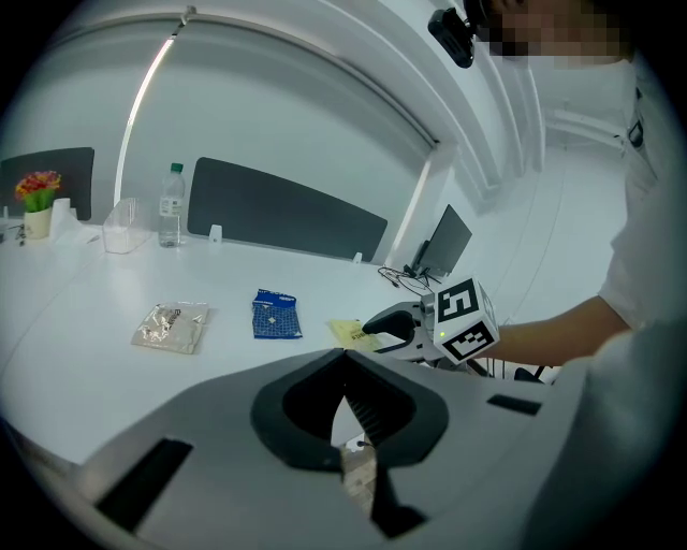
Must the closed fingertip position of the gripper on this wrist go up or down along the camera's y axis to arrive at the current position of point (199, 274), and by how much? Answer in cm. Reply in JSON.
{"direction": "up", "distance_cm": 4.6}

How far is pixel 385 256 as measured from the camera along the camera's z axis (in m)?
1.317

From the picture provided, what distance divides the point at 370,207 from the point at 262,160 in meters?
0.689

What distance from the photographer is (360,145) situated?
0.775m

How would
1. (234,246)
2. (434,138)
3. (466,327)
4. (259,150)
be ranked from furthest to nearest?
(434,138) > (259,150) > (234,246) > (466,327)

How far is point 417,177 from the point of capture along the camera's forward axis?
1079 mm

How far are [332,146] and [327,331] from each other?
0.867m

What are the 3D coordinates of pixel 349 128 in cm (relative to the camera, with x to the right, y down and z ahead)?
(3.7, -76.3, 70.0)

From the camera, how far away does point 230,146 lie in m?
0.516

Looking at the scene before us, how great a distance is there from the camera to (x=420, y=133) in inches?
35.30

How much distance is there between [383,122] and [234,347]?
1219mm

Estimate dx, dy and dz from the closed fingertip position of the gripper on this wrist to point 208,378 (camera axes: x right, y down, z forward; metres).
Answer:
(-0.166, 0.074, 0.028)

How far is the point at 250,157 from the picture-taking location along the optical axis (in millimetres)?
581

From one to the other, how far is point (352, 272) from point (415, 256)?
2.363ft

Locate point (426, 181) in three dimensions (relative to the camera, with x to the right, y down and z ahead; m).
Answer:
(0.652, -0.699, 1.079)

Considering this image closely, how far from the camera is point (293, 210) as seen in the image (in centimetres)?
53.7

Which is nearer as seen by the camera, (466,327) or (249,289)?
(466,327)

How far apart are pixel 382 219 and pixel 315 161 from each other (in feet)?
1.479

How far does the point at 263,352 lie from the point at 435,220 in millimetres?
1286

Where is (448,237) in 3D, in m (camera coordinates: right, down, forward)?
(0.650, -0.205, 0.885)

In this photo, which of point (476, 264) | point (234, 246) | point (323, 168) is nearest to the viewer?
point (234, 246)

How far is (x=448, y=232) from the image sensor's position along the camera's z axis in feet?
2.797

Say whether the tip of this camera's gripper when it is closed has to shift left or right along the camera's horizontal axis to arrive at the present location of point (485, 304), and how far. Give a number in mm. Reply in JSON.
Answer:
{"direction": "right", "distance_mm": 150}

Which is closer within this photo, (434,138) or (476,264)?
(434,138)

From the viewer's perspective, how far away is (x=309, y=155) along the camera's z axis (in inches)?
27.29

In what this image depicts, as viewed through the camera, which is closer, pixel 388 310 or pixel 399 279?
pixel 388 310

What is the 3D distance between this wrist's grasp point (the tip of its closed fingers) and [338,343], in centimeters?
18.8
